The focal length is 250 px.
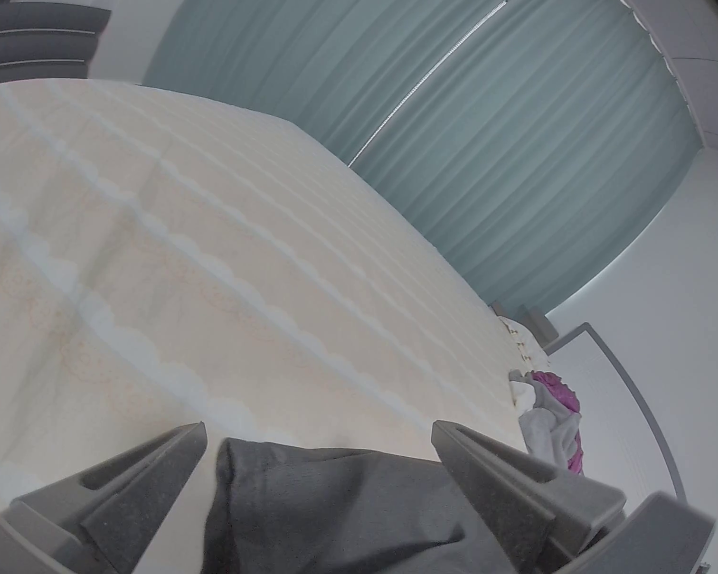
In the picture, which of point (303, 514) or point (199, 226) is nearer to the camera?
point (303, 514)

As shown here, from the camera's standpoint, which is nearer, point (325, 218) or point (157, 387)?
point (157, 387)

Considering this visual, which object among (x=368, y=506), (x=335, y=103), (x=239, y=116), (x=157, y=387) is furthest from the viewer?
(x=335, y=103)

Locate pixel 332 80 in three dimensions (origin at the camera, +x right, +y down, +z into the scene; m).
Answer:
(-0.102, -1.132, 1.131)

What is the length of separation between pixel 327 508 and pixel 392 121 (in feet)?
4.971

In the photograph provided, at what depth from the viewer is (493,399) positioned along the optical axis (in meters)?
0.395

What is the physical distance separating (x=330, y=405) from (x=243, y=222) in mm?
177

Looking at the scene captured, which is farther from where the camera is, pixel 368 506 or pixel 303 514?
pixel 368 506

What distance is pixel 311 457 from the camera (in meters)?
0.106

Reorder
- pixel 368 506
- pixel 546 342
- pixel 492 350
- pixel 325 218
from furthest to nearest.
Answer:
pixel 546 342 → pixel 492 350 → pixel 325 218 → pixel 368 506

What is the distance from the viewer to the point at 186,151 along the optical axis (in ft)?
0.745

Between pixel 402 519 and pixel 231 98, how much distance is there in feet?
6.145

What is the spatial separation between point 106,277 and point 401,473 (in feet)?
0.712

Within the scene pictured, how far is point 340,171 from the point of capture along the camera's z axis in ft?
2.793

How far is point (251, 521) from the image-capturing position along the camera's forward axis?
6.7 cm

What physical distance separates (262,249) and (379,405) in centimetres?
16.2

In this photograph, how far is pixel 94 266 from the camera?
8.5 centimetres

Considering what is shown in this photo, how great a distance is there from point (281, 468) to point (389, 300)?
0.847ft

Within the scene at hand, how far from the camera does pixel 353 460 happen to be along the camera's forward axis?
123 millimetres

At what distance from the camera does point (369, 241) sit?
0.450 metres

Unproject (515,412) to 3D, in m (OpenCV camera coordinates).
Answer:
(0.345, 0.257, 0.451)

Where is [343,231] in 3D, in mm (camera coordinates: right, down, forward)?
(-24, -87, 383)

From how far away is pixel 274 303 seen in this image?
172 millimetres
